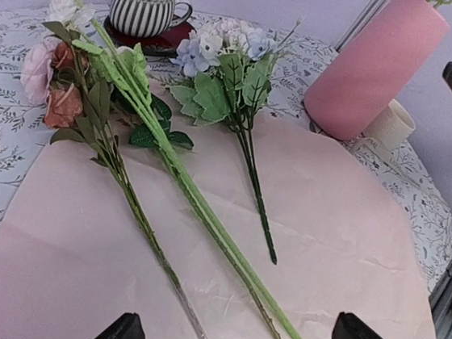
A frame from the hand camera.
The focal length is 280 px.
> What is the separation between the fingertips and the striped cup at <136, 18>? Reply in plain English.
The Euclidean distance from the gripper fingertips to the striped cup at <136, 18> is 39.5cm.
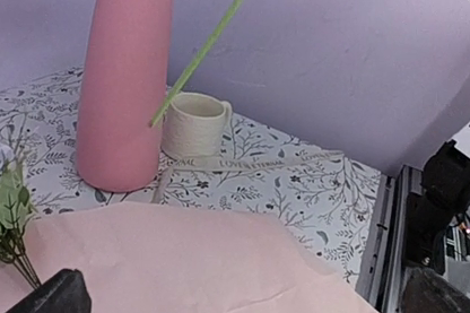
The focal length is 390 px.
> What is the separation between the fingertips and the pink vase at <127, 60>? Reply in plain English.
The Euclidean distance from the gripper fingertips to the pink vase at <127, 60> is 36.6cm.
